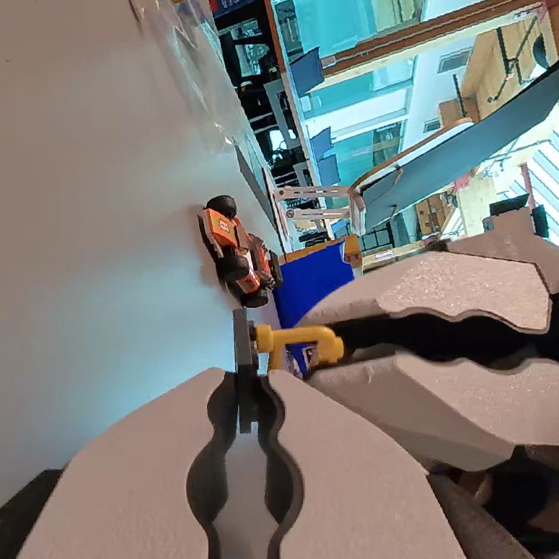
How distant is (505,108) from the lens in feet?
3.707

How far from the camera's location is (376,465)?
0.093 meters

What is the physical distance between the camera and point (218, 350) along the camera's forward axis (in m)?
0.345

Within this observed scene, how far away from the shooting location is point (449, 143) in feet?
3.732

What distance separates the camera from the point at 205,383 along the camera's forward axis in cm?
11.6

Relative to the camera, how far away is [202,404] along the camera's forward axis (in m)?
0.108

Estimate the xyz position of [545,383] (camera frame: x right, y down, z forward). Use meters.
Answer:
(0.076, 0.032, 0.167)

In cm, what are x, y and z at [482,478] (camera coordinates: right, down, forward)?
(5.8, 5.8, 15.8)

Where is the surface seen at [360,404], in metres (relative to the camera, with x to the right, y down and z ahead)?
(0.020, 0.033, 0.143)

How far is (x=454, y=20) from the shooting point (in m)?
5.626

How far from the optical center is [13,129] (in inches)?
7.04

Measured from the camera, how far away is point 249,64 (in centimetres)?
430.8
